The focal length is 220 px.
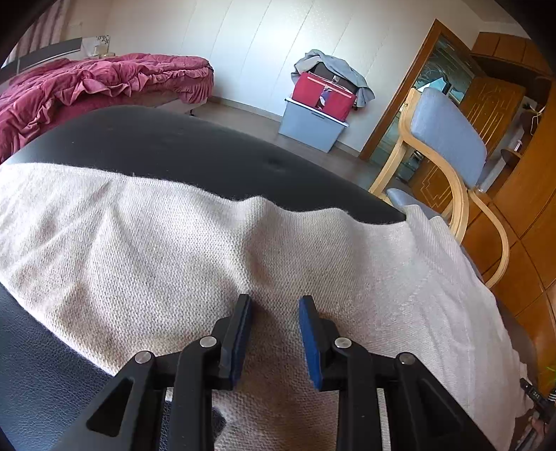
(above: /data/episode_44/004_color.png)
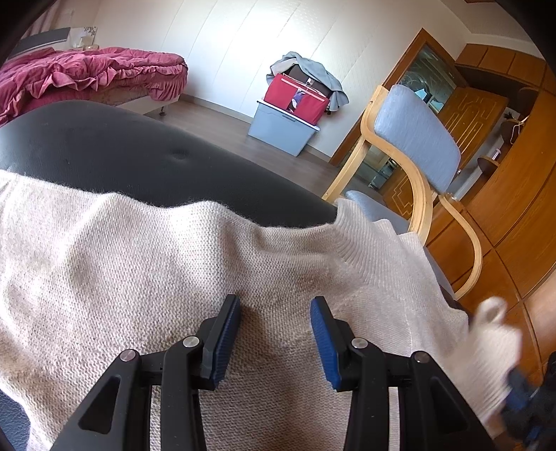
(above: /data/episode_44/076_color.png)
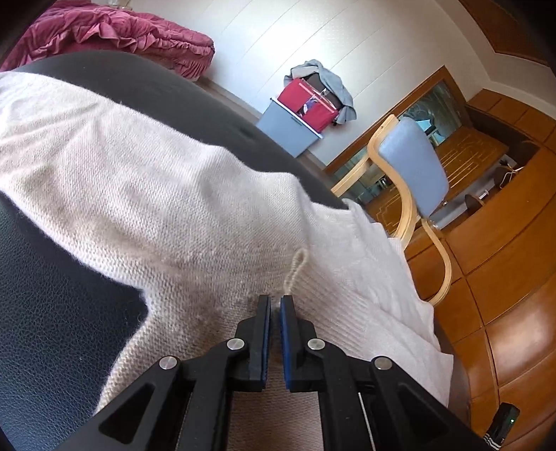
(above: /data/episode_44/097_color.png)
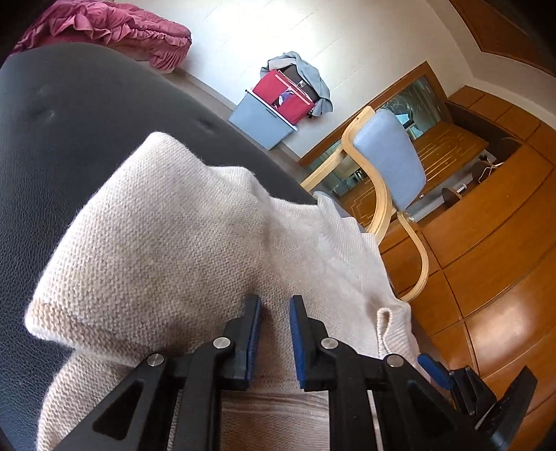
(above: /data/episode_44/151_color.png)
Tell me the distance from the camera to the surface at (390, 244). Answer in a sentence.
Seen from the camera, the surface at (390, 244) lies at a depth of 162.1 cm.
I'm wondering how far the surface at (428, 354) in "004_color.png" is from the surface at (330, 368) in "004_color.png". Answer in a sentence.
In the real scene, the surface at (330, 368) in "004_color.png" and the surface at (428, 354) in "004_color.png" are separated by 13.2 cm, point to point.
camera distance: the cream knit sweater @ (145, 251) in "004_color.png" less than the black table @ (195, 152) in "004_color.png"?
yes
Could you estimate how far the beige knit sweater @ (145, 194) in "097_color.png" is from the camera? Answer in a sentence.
The beige knit sweater @ (145, 194) in "097_color.png" has a depth from the camera of 10.7 cm.
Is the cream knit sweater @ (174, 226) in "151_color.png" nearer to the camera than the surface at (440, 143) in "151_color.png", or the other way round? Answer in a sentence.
Of the surface at (440, 143) in "151_color.png" and the cream knit sweater @ (174, 226) in "151_color.png", the one in front from the camera's view is the cream knit sweater @ (174, 226) in "151_color.png".
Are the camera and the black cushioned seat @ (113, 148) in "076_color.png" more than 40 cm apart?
no
